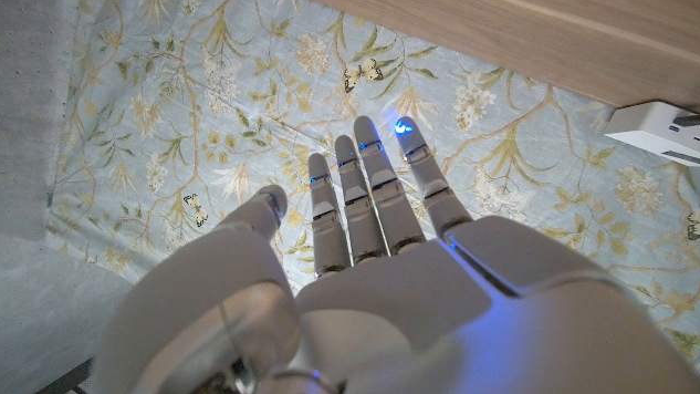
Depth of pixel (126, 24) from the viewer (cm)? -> approx. 64 centimetres
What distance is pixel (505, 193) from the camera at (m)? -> approx. 0.50 metres
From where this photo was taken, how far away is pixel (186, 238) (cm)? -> approx. 67 centimetres
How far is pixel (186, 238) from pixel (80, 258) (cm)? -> approx. 43 centimetres
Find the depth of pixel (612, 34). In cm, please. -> approx. 31 centimetres
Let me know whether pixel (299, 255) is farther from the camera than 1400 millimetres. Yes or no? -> no
